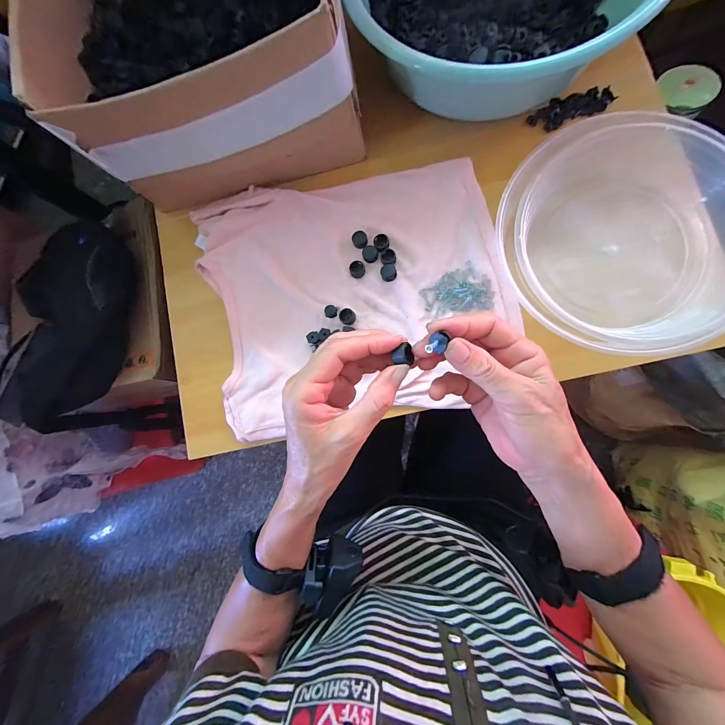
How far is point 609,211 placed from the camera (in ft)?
1.058

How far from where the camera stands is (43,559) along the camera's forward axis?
3.041 feet

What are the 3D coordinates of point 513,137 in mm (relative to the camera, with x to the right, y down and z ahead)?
(169, -253, 351)

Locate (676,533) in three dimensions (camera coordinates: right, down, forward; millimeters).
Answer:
(565, 307, 563)

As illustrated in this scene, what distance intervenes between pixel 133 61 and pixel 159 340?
0.312 meters

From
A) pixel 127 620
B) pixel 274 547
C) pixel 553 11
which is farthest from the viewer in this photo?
pixel 127 620

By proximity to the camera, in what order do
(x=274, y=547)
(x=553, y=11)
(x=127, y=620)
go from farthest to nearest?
(x=127, y=620) > (x=553, y=11) > (x=274, y=547)

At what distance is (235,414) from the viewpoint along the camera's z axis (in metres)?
0.349

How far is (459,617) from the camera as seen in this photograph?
0.259m

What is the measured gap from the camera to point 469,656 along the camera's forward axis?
21.9 cm

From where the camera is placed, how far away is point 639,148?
0.300 metres

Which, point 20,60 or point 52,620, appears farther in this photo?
point 52,620

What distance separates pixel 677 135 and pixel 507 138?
0.489ft

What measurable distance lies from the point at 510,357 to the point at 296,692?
25.8 centimetres

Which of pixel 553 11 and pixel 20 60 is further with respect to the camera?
pixel 553 11

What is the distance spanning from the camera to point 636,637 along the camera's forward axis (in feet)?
0.756

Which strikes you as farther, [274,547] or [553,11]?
[553,11]

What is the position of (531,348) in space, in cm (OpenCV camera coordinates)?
(11.7, -1.0, 21.7)

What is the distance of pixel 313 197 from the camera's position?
0.365 meters

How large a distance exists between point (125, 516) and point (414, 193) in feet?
3.707

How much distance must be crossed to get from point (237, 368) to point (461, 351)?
0.264 metres

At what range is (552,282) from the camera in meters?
0.333

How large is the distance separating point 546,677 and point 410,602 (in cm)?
10.7
